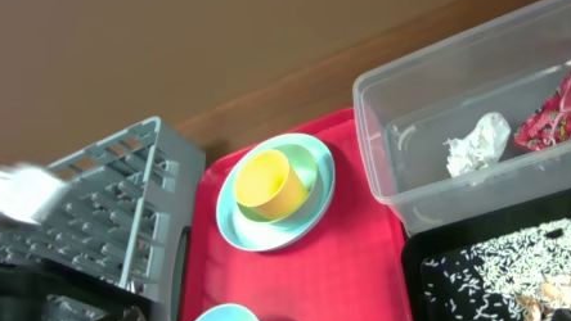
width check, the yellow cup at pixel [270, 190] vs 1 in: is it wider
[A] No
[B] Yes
B
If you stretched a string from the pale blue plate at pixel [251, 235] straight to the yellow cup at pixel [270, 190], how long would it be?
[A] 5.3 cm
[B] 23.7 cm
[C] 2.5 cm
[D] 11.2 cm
D
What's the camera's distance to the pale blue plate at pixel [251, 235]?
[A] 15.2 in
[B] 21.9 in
B
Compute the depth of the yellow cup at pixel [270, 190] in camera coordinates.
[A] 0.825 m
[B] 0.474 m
B
